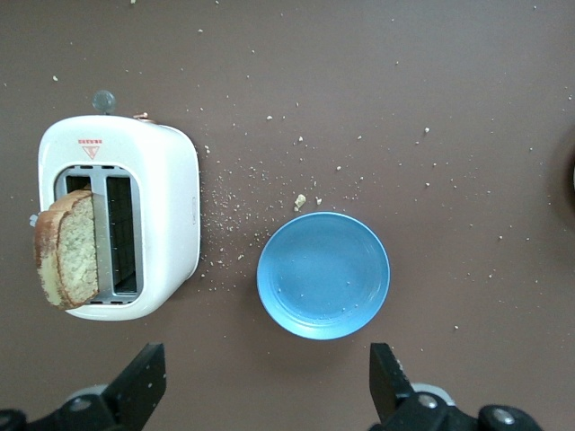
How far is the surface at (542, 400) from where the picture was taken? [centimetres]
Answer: 58.5 cm
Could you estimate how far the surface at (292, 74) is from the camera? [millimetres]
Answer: 495 mm
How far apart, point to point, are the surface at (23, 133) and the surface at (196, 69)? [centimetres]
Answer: 26.7 cm
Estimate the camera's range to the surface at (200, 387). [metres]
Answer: 0.572 m
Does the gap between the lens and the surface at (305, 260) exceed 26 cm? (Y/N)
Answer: Y
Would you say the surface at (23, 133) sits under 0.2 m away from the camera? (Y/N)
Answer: N
